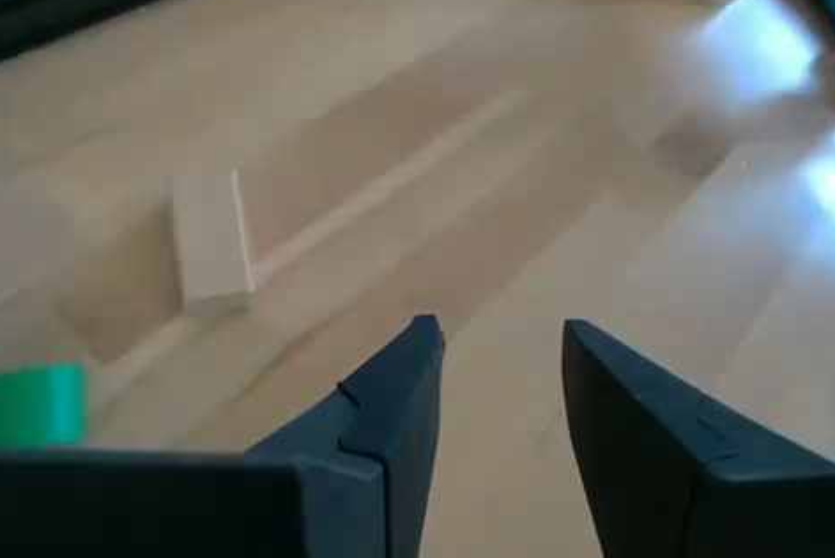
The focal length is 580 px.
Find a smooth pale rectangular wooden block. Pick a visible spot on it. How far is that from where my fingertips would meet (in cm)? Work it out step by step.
Where the fingertips would meet: pixel (501, 346), depth ≈ 11.0 cm
Smooth pale rectangular wooden block: pixel (213, 236), depth ≈ 25.5 cm
Forward = object depth − fingertip depth = 25.5 − 11.0 = 14.5 cm
Right of the fingertips ≈ -11.5 cm
Down from the fingertips ≈ -2.3 cm
Straight-line distance = √(forward² + right² + down²) = √(14.5² + (-11.5)² + (-2.3)²) = 18.6 cm
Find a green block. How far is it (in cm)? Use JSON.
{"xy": [27, 401], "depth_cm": 21.8}
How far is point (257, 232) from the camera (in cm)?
29.2
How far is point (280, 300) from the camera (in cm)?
28.6
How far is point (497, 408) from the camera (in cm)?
31.3
